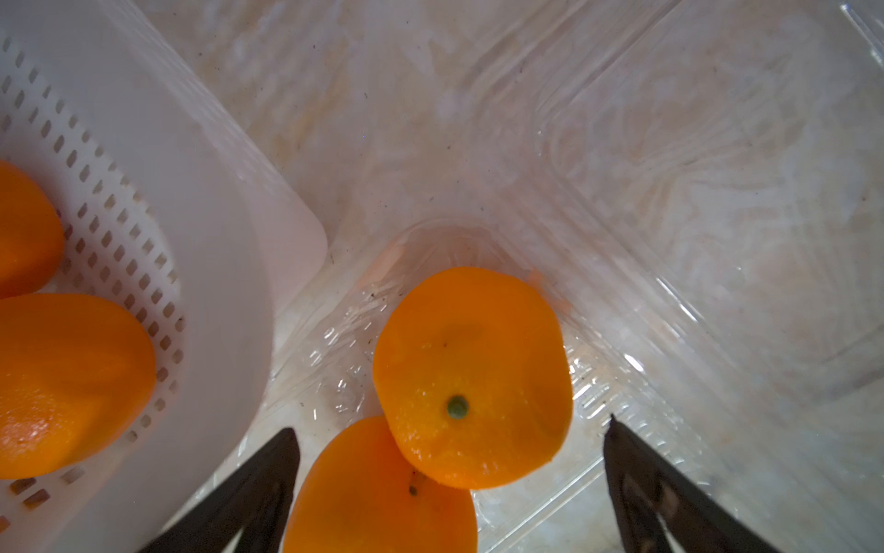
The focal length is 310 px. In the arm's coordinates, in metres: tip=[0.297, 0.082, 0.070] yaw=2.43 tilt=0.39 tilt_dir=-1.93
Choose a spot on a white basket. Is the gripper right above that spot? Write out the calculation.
White basket: at (133, 225)
Where the gripper would land: (448, 440)
Offset right in the picture: about -0.187 m
Offset up in the picture: about 0.066 m
Picture right, in the arm's axes = (cos(yaw), sin(yaw)) = (cos(2.43), sin(2.43)) = (-0.757, 0.653)
Picture up, in the arm's axes = (-sin(yaw), cos(yaw)) = (-0.653, -0.757)
Move = offset right * picture right + offset up * picture up = -0.187 * (-0.757, 0.653) + 0.066 * (-0.653, -0.757) = (0.098, -0.172) m
Goal = tip + move = (0.297, 0.082) + (0.098, -0.172) = (0.395, -0.090) m
Distance to move = sqrt(0.098^2 + (-0.172)^2) = 0.198 m
Lined up (within 0.02 m)? 0.198 >= 0.02, so no
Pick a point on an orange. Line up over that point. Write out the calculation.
Orange: at (471, 361)
Where the gripper would land: (448, 440)
Offset right in the picture: about 0.007 m
Offset up in the picture: about 0.023 m
Picture right, in the arm's axes = (cos(yaw), sin(yaw)) = (cos(2.43), sin(2.43)) = (-0.757, 0.653)
Picture up, in the arm's axes = (-sin(yaw), cos(yaw)) = (-0.653, -0.757)
Move = offset right * picture right + offset up * picture up = 0.007 * (-0.757, 0.653) + 0.023 * (-0.653, -0.757) = (-0.020, -0.013) m
Goal = tip + move = (0.297, 0.082) + (-0.020, -0.013) = (0.277, 0.069) m
Distance to move = sqrt((-0.020)^2 + (-0.013)^2) = 0.024 m
Lined up before the move (within 0.02 m)? 0.024 >= 0.02, so no
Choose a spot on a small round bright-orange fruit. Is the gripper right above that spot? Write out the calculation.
Small round bright-orange fruit: at (78, 371)
Where the gripper would land: (448, 440)
Offset right in the picture: about -0.166 m
Offset up in the picture: about 0.004 m
Picture right, in the arm's axes = (cos(yaw), sin(yaw)) = (cos(2.43), sin(2.43)) = (-0.757, 0.653)
Picture up, in the arm's axes = (-sin(yaw), cos(yaw)) = (-0.653, -0.757)
Move = offset right * picture right + offset up * picture up = -0.166 * (-0.757, 0.653) + 0.004 * (-0.653, -0.757) = (0.123, -0.111) m
Goal = tip + move = (0.297, 0.082) + (0.123, -0.111) = (0.420, -0.029) m
Distance to move = sqrt(0.123^2 + (-0.111)^2) = 0.166 m
Lined up (within 0.02 m)? 0.166 >= 0.02, so no
